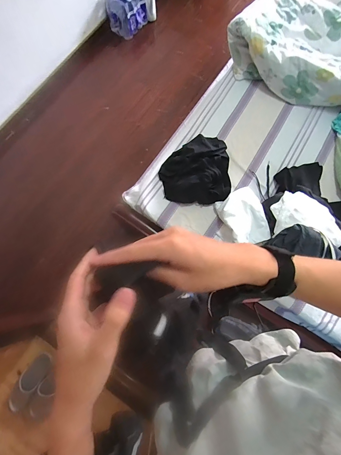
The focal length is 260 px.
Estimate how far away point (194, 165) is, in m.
1.093
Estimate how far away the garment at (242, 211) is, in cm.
105.9
